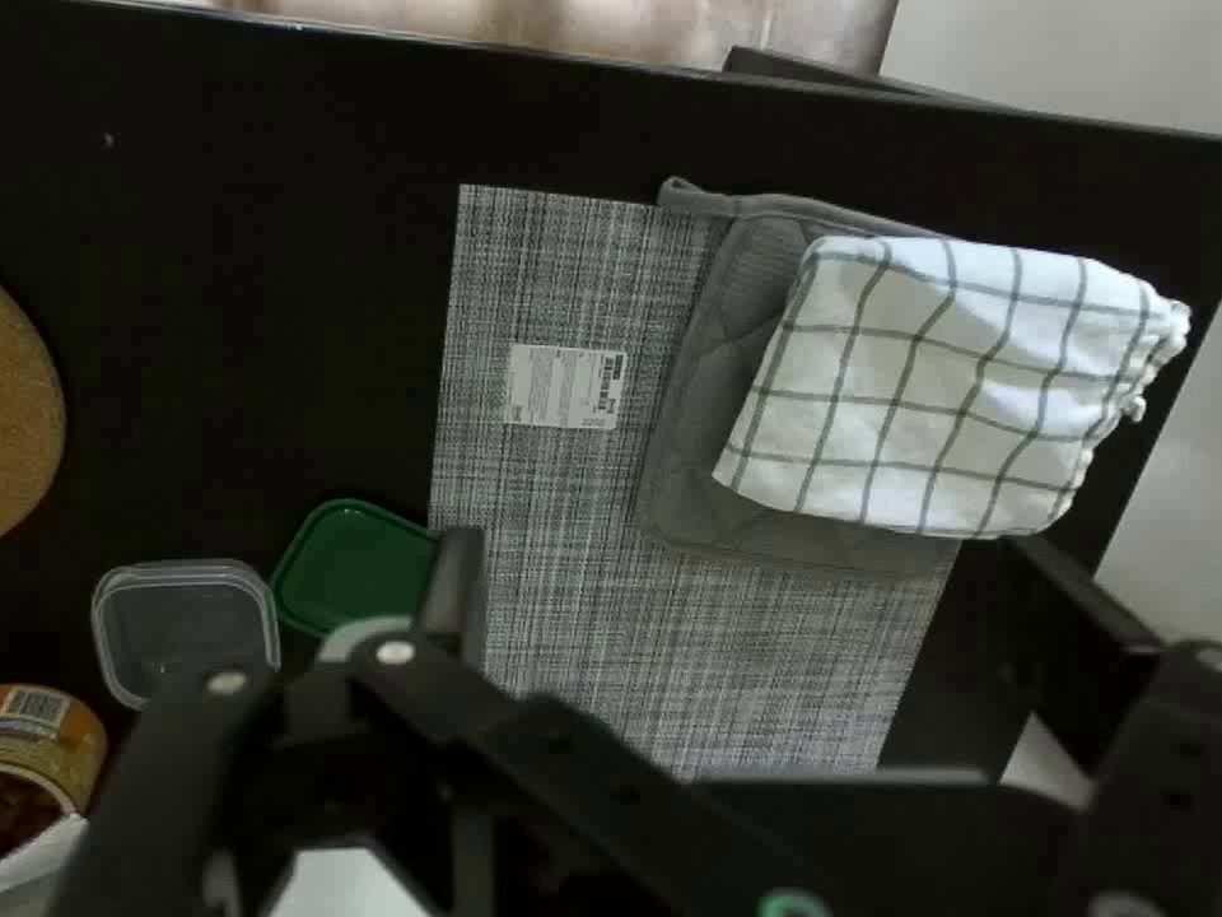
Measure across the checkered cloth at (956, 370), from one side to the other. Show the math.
True size: about 16.1 cm
Edges: (927, 534), (979, 244)
Size in pixels = sqrt((979 - 927)^2 + (534 - 244)^2) = 295 px
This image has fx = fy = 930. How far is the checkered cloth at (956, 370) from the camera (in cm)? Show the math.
Depth = focal length * true size / size in pixels = 930 * 16.1 / 295 = 50.8 cm
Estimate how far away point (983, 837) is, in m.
0.087
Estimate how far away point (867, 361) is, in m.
0.473
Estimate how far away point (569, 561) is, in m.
0.542
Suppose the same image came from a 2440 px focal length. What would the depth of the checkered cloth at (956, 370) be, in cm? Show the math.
Depth = focal length * true size / size in pixels = 2440 * 16.1 / 295 = 133.2 cm
